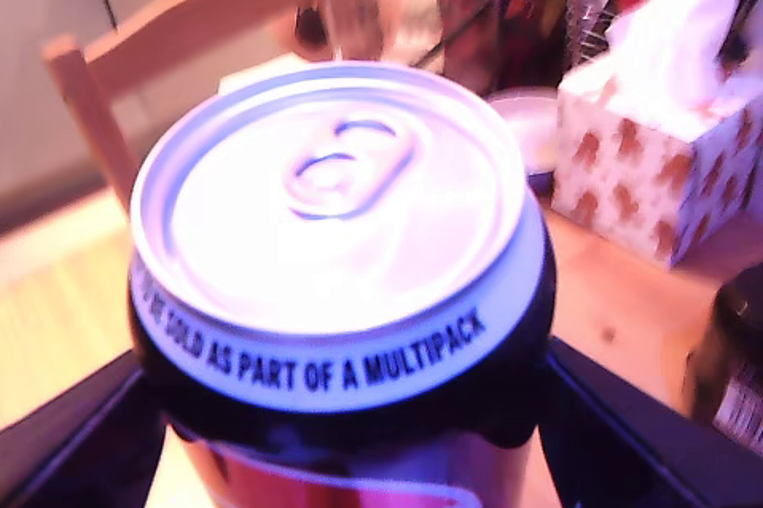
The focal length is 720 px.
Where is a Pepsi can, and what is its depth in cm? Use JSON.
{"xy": [341, 285], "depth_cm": 8.4}
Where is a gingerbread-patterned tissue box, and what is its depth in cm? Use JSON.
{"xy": [650, 177], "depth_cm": 51.4}
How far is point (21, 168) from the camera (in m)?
1.918
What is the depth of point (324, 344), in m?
0.080
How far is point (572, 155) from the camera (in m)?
0.569
